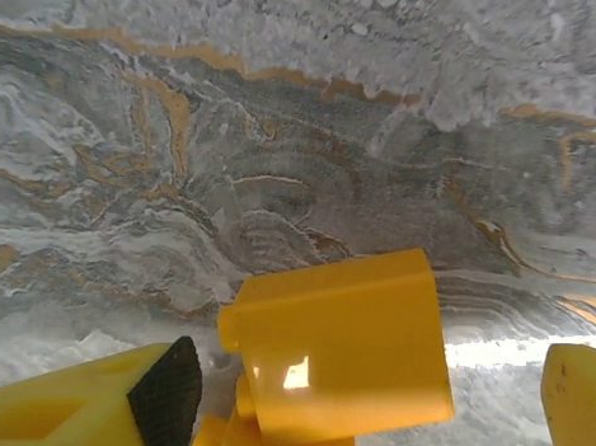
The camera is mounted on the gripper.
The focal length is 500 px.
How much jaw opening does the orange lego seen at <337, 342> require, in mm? Maybe 38 millimetres.
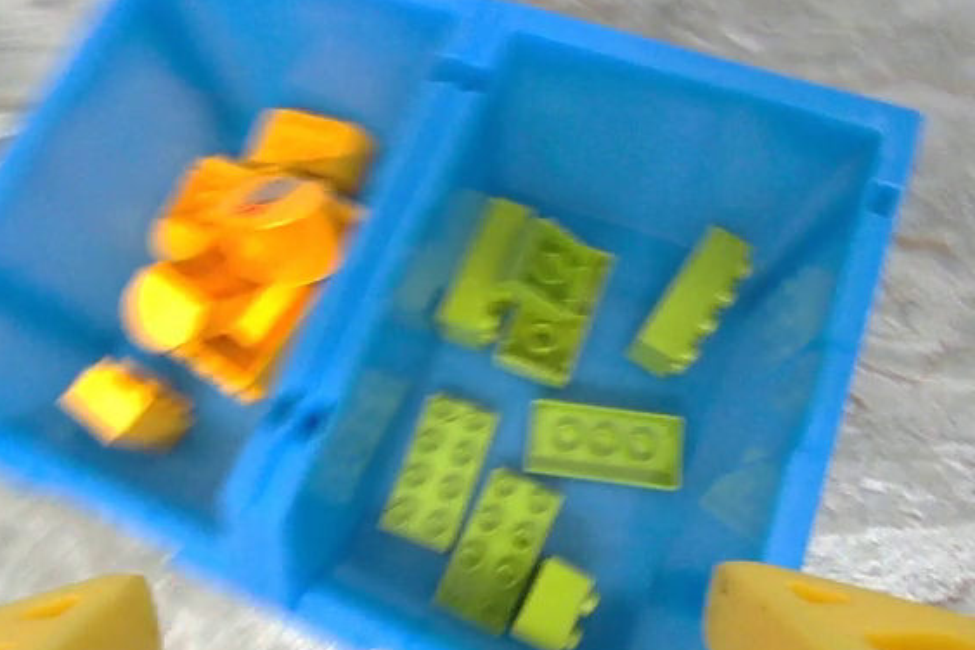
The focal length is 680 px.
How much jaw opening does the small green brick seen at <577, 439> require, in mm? Maybe 32 millimetres.
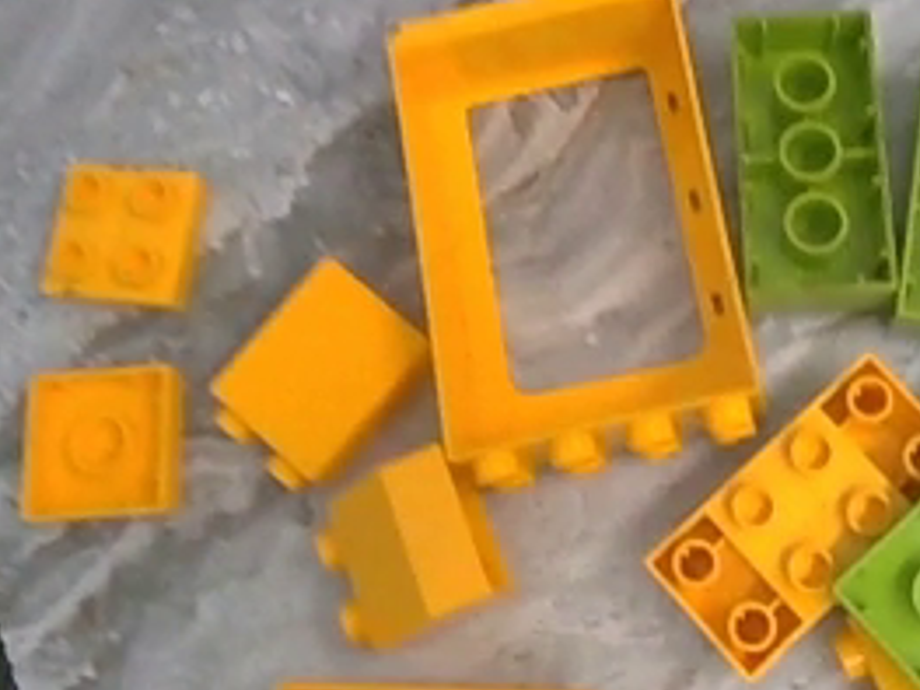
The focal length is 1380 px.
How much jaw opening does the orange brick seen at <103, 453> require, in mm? Maybe 35 millimetres.
